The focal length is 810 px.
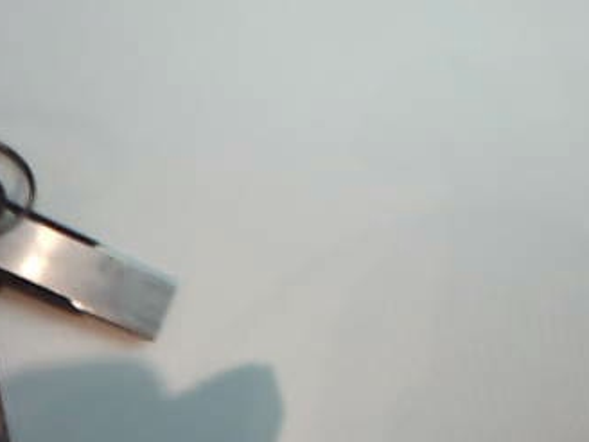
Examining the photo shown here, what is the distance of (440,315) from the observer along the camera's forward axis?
182 millimetres

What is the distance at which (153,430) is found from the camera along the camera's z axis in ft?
0.507

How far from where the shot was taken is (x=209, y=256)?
16.1cm

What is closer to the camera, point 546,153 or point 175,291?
point 175,291

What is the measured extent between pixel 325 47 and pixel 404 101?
0.87 inches

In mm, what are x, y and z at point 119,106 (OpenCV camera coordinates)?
(-33, -21, 157)

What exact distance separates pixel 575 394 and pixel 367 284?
64 millimetres

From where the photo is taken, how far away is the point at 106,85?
0.156 metres

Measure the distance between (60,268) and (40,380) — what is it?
0.066ft

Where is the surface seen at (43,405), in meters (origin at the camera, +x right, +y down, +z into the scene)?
(-0.044, 0.032, 0.147)

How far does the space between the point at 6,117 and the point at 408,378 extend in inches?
3.81

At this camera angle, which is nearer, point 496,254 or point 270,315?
point 270,315

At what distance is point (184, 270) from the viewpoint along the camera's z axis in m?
0.159

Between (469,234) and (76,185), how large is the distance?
0.088 meters

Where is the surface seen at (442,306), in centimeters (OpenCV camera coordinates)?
(3.4, 1.9, 18.3)

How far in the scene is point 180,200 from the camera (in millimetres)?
160

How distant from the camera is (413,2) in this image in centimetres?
18.6

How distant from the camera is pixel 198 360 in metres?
0.159

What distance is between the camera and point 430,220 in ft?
0.601

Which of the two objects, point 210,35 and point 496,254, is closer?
point 210,35
